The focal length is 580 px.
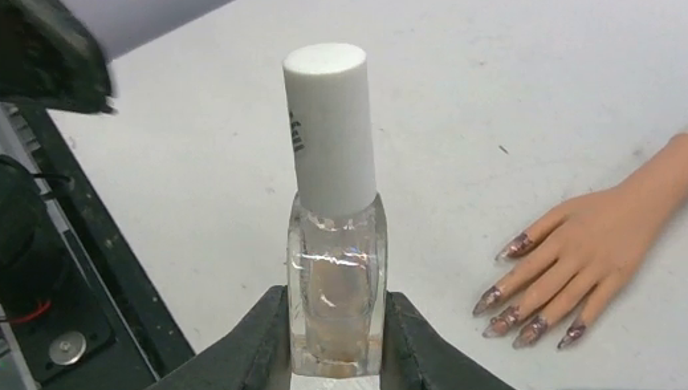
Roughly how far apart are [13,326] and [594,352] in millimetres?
481

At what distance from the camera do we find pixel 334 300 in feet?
0.369

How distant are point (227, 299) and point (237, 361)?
416mm

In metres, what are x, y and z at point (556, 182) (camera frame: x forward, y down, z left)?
(0.541, -0.011, -0.199)

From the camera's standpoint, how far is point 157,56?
69.3 centimetres

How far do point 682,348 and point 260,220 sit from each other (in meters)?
0.370

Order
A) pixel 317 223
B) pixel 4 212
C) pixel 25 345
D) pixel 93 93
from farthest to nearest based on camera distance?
pixel 25 345 → pixel 4 212 → pixel 317 223 → pixel 93 93

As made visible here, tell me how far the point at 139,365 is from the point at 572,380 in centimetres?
34.4

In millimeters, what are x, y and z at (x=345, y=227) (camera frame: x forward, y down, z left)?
(112, 6, 0)

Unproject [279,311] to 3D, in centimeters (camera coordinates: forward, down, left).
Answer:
(12.0, 2.4, 1.4)

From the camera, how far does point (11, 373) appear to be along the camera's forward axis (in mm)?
469

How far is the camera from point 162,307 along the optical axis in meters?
0.499

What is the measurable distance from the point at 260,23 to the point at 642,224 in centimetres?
48.5

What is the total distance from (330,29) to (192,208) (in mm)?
285

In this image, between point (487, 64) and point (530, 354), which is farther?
point (487, 64)

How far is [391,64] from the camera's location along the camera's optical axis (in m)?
0.654

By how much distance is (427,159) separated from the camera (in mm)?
568

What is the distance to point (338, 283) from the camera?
0.368 feet

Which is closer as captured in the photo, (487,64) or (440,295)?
(440,295)

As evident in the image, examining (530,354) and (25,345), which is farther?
(25,345)

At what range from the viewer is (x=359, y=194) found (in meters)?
0.111

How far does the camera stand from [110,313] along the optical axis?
495 millimetres

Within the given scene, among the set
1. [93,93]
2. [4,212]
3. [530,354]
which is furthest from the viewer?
[530,354]
